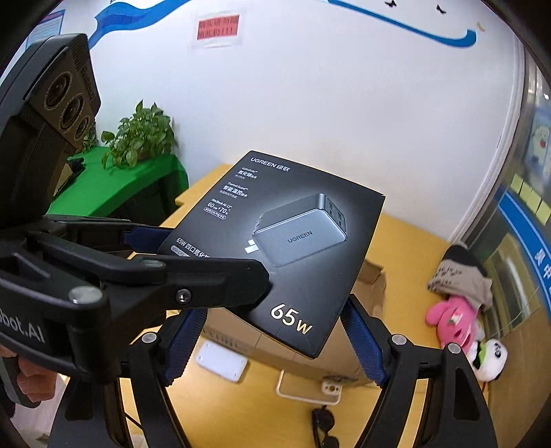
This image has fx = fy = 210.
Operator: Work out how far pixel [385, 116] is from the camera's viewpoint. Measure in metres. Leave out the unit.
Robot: 0.651
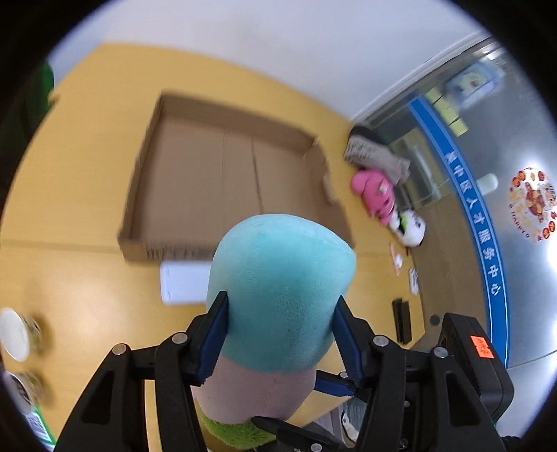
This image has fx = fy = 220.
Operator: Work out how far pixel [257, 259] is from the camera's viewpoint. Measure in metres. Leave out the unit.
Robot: 0.104
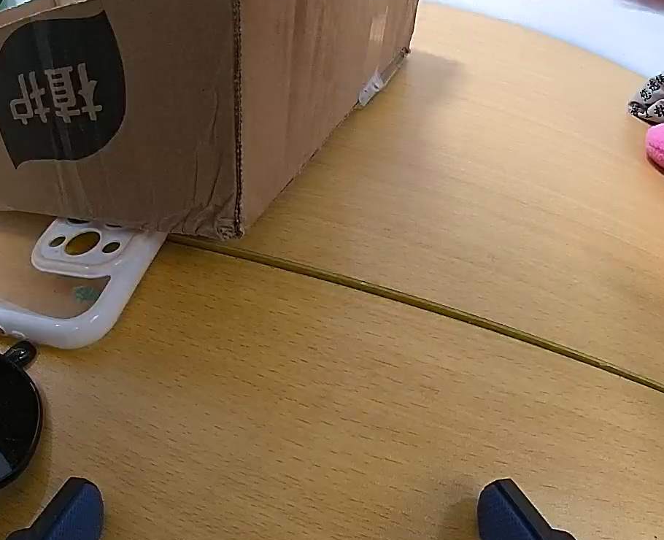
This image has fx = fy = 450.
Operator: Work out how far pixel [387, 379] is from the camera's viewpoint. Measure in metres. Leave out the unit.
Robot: 0.138
